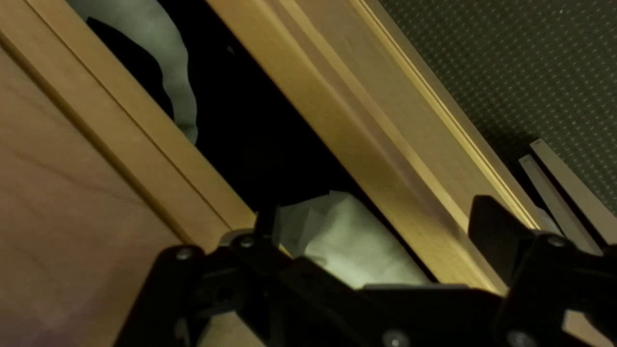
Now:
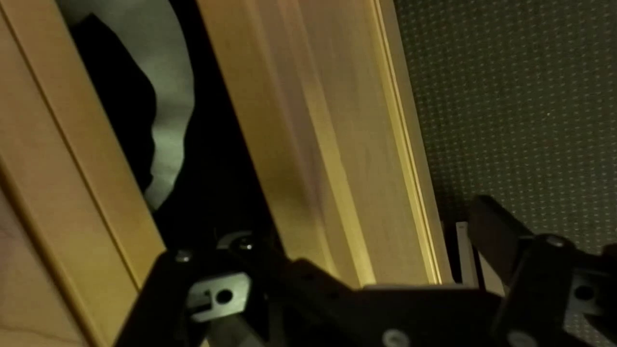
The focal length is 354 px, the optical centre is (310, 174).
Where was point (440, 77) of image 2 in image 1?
[436, 29]
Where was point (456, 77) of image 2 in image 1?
[452, 22]
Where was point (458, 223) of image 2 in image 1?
[521, 159]
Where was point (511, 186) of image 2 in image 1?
[558, 99]
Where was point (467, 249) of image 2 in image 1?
[540, 176]
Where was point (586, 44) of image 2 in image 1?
out of view
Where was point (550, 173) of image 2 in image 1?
[593, 68]
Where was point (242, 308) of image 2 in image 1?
moved
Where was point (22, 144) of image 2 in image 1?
[55, 71]
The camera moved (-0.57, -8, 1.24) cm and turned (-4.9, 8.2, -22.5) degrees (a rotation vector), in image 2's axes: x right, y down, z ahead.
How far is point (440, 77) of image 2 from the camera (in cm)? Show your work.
Match in image 1: (436, 29)
Lens distortion: small
Corrected for the turn = (436, 29) rotated by (4.9, -8.2, 22.5) degrees = (436, 51)
Shift in y = 51 - 77 = -26 px
Pixels from centre = 51 - 174 = -123 px
Depth = (focal length * move down - pixels from centre * move ahead) / shift = (354 * (-8) - (-123) * 1.24) / (-26) = (-2832 - (-152.52)) / (-26) = -2679.48 / (-26) = 103.1 cm
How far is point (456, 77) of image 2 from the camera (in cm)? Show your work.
Match in image 1: (452, 22)
Lens distortion: small
Corrected for the turn = (452, 22) rotated by (4.9, -8.2, 22.5) degrees = (452, 51)
Shift in y = 51 - 77 = -26 px
Pixels from centre = 51 - 174 = -123 px
Depth = (focal length * move down - pixels from centre * move ahead) / shift = (354 * (-8) - (-123) * 1.24) / (-26) = (-2832 - (-152.52)) / (-26) = -2679.48 / (-26) = 103.1 cm
